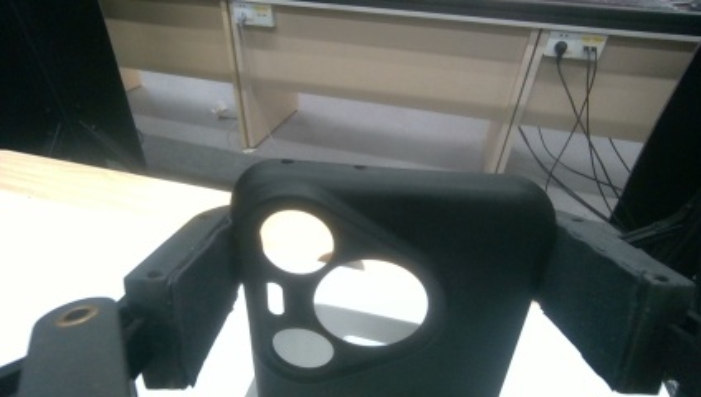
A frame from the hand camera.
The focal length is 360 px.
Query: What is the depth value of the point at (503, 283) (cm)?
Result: 8.8 cm.
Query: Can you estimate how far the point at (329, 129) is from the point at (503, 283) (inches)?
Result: 78.8 in.
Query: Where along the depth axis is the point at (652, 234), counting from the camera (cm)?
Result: 101.6 cm.
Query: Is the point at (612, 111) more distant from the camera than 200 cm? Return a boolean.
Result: False
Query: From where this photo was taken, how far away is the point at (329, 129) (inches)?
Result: 80.3 in.
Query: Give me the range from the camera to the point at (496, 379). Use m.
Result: 0.099 m.
